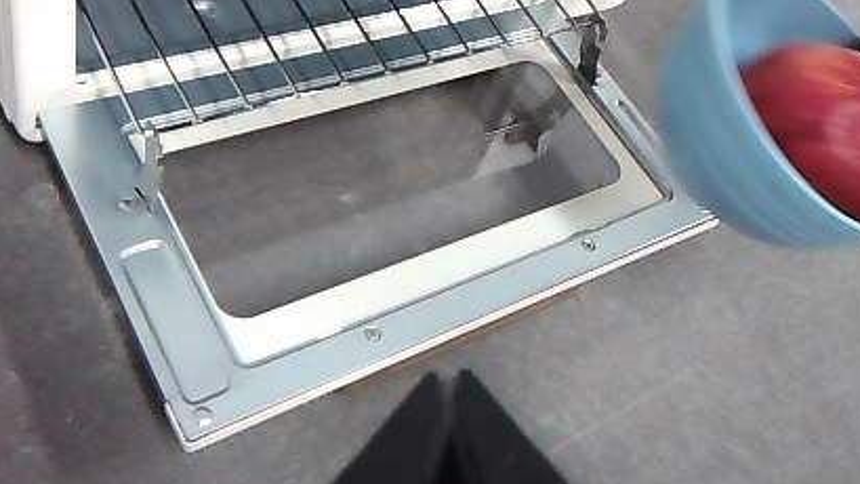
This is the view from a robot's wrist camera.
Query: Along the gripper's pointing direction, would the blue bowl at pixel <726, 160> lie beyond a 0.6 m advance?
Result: no
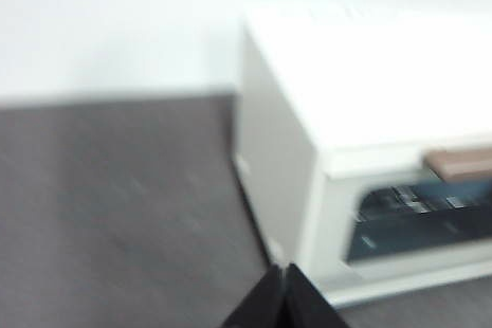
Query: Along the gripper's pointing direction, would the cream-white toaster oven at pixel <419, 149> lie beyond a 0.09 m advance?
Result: yes
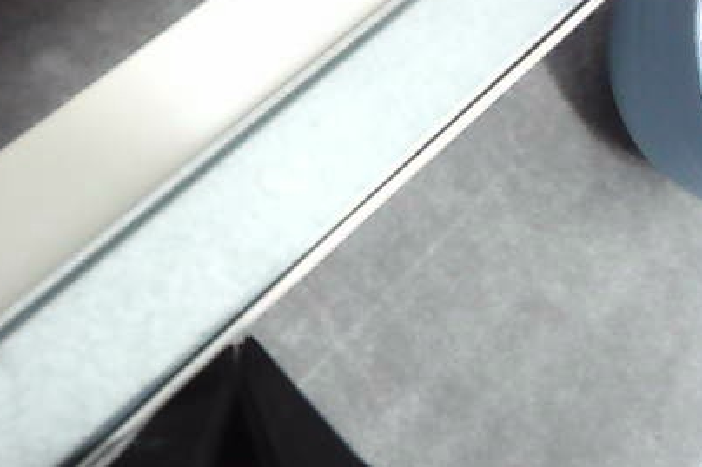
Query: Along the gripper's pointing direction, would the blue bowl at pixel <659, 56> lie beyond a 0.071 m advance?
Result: yes
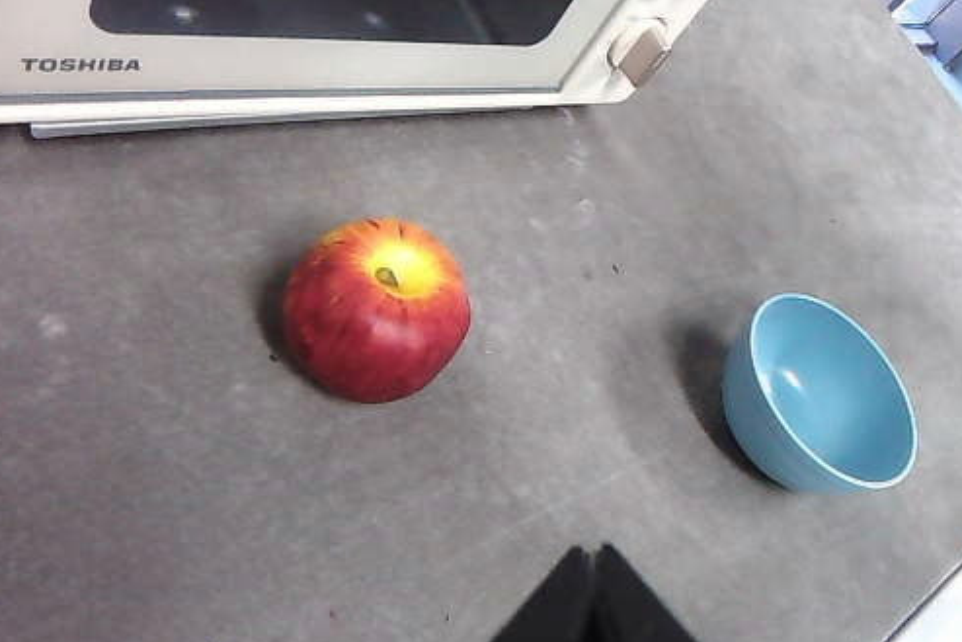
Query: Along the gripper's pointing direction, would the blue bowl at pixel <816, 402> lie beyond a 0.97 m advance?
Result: no
